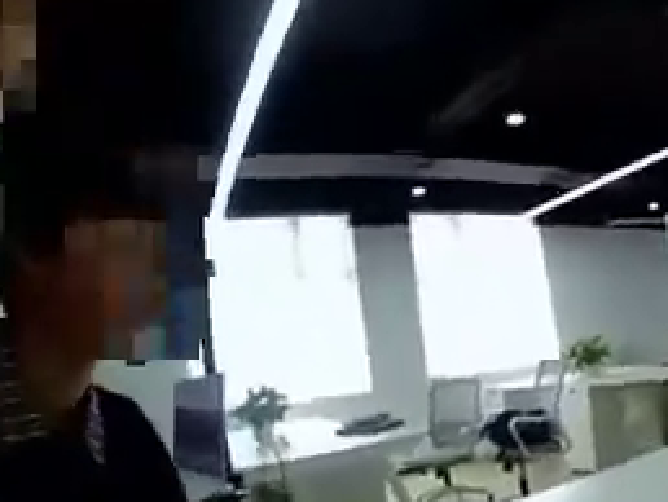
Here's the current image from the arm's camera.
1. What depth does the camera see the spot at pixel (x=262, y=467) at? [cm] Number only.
230.1
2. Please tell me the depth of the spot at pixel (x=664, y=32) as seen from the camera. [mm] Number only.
2902
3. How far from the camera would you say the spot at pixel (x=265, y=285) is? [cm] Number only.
506.5
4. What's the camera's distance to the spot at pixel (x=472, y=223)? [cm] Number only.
591.2
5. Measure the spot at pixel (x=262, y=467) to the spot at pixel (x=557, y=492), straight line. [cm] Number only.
161.1
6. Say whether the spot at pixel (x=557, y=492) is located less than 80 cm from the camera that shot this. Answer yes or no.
No
